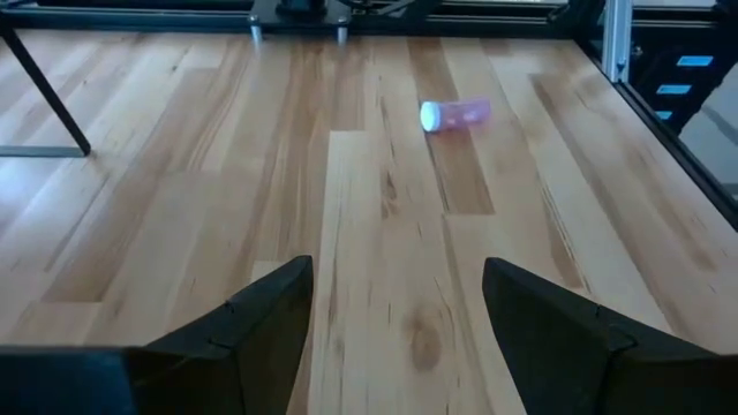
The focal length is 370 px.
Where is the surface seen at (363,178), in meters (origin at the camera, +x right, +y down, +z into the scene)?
(-0.006, -0.027, 0.308)

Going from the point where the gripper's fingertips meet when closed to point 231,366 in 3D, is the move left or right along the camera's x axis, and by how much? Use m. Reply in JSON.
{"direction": "left", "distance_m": 0.031}

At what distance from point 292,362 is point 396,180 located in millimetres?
233

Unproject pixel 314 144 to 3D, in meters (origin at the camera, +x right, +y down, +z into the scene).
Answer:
(-0.051, -0.059, 0.334)

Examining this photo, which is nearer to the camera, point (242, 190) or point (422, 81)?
point (242, 190)

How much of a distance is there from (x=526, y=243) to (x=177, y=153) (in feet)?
0.960

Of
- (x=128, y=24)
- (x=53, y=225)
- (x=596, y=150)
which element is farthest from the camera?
(x=128, y=24)

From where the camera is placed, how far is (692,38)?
0.484 m

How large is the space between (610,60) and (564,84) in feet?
0.231

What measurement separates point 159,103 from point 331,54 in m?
0.196

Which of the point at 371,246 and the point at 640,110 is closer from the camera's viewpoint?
the point at 371,246

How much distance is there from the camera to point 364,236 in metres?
0.268

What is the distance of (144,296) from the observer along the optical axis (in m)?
0.232

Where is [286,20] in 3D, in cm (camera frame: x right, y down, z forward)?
(-10.4, -23.2, 45.3)

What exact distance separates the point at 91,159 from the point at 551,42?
0.535 meters

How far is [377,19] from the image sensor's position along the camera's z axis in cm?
47.2

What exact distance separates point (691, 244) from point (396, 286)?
222 mm

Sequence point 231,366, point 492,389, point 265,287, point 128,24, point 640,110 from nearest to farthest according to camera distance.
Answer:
1. point 231,366
2. point 265,287
3. point 492,389
4. point 640,110
5. point 128,24

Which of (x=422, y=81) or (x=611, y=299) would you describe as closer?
(x=611, y=299)

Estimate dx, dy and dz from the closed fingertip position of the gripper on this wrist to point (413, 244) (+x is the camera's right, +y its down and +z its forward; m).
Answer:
(0.020, 0.005, 0.155)

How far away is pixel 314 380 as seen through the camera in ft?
0.665

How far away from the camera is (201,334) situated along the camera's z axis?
0.200ft

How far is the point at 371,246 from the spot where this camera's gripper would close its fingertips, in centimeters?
15.4

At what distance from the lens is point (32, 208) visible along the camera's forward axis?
0.274 m

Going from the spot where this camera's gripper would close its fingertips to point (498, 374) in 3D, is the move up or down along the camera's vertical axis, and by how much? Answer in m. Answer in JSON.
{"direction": "down", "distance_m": 0.073}

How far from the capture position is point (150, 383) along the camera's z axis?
1.46 inches

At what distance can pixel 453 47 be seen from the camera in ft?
1.528
